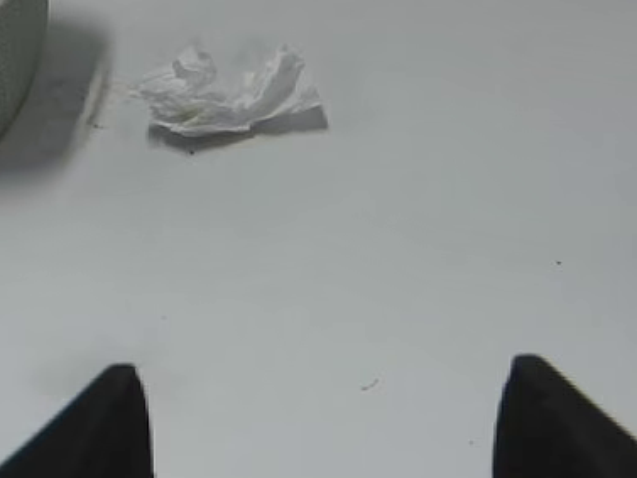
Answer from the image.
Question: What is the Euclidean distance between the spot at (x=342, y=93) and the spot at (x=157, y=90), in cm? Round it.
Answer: about 11 centimeters

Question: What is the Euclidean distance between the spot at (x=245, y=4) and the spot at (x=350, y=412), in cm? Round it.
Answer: about 29 centimeters

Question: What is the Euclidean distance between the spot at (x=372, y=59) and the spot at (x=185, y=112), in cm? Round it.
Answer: about 13 centimeters

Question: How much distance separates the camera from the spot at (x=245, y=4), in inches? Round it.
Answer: about 21 inches

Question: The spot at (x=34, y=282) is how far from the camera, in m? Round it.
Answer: about 0.39 meters

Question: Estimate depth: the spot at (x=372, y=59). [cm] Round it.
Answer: about 50 centimeters

